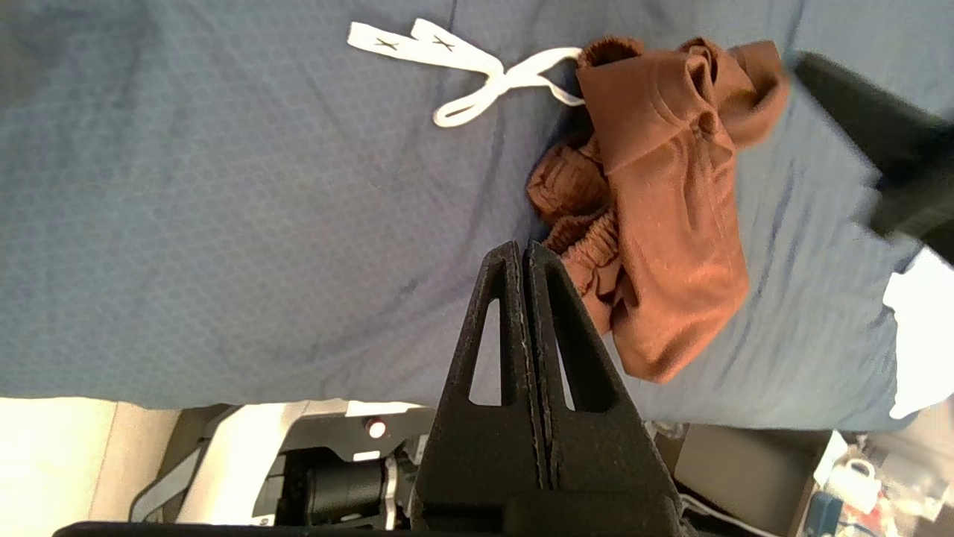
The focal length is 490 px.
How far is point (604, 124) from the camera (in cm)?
31.0
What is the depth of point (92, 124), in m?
0.220
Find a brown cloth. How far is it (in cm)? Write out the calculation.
Pixel: (630, 192)
Edge pixels: (616, 344), (676, 50)
Size in pixels = √((676 − 616)² + (344 − 50)²) = 300 px
Real size ≈ 20.1 cm
Depth = focal length × real size ÷ size in pixels = 490 × 20.1 ÷ 300 = 32.8 cm
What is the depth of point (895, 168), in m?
0.227
